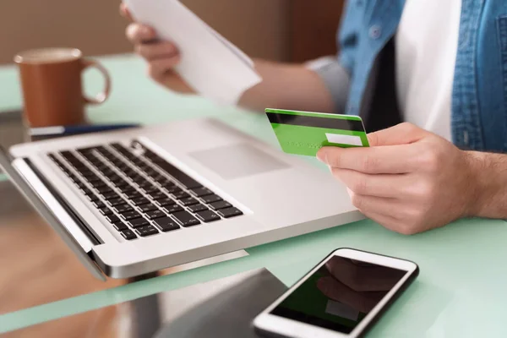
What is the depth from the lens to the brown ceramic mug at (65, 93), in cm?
92.2
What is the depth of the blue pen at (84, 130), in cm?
88.6
